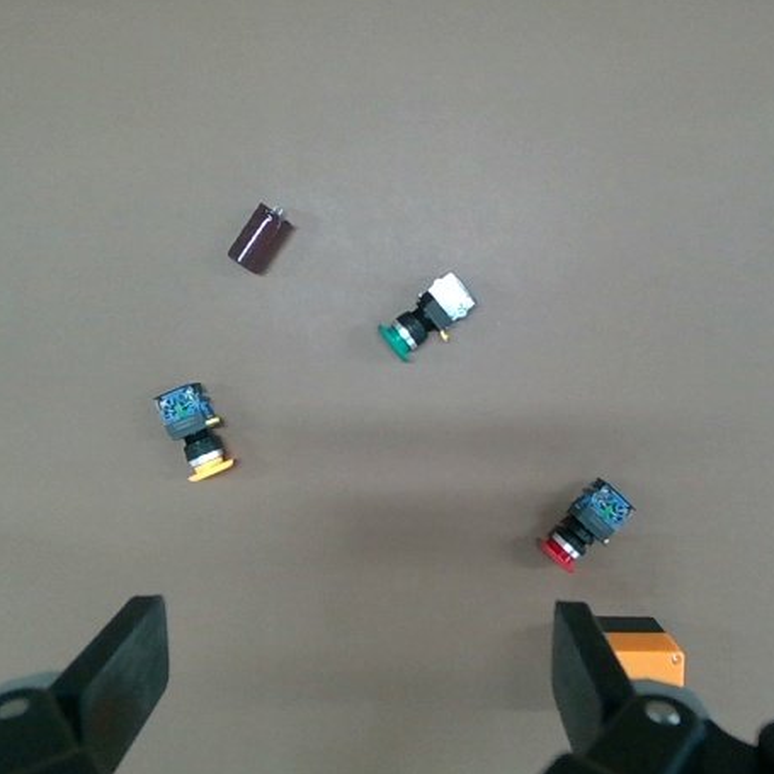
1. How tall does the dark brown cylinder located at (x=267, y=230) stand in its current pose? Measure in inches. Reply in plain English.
I'd say 1.0 in.
